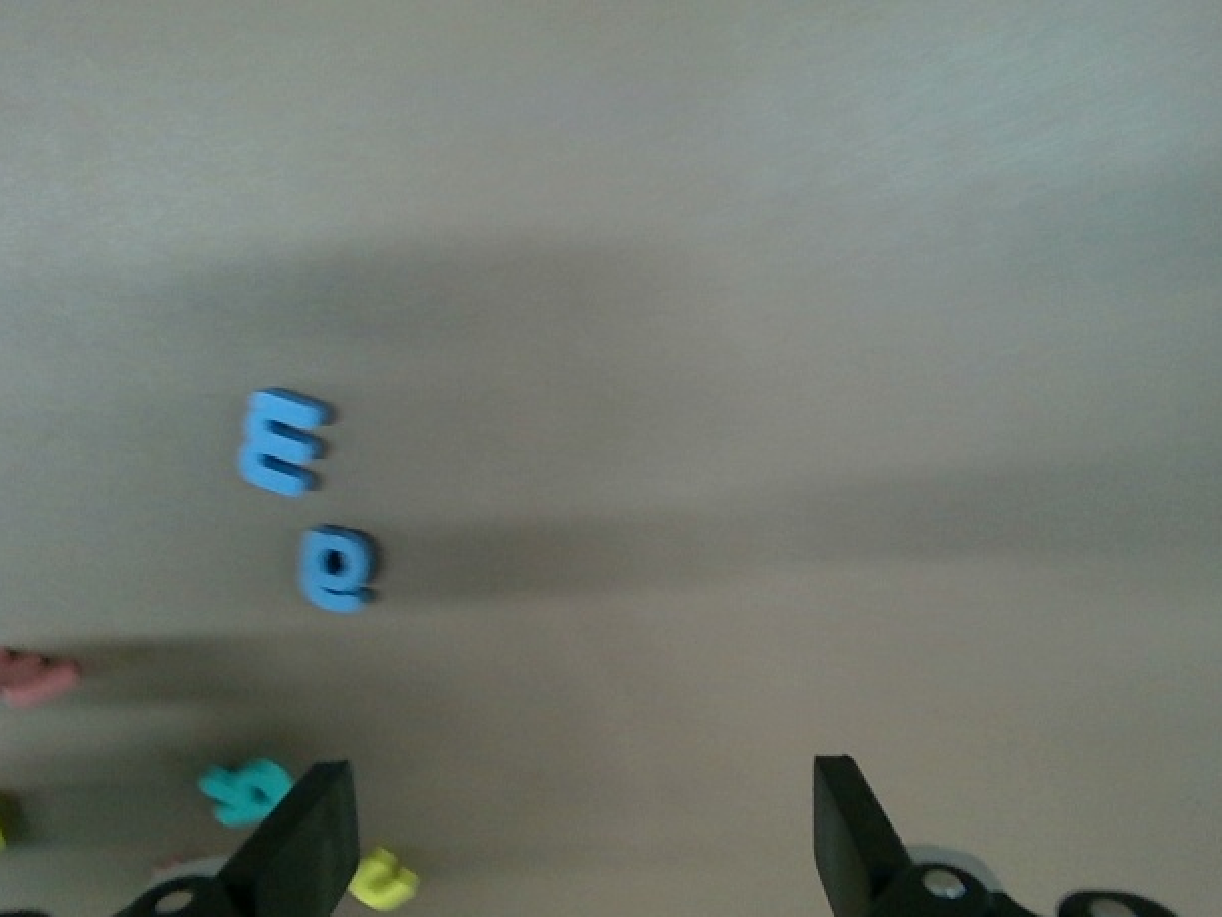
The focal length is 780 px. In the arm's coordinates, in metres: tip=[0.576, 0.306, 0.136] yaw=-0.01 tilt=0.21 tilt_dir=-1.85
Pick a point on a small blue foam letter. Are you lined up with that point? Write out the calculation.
Small blue foam letter: pixel (278, 447)
Spot straight below the gripper: (626, 527)
Offset right in the image ≈ -0.124 m
Offset up in the image ≈ 0.035 m
Image right, in the arm's axes = (cos(yaw), sin(yaw)) = (cos(-0.01), sin(-0.01)) = (1.000, -0.010)
Image up, in the arm's axes = (-sin(yaw), cos(yaw)) = (0.010, 1.000)
Move = offset right × image right + offset up × image up = -0.124 × (1.000, -0.010) + 0.035 × (0.010, 1.000) = (-0.124, 0.036) m
Goal = tip + move = (0.576, 0.306) + (-0.124, 0.036) = (0.452, 0.342) m
Length of the move = √((-0.124)² + 0.036²) = 0.129 m
Lined up (within 0.02 m)? 0.129 ≥ 0.02, so no
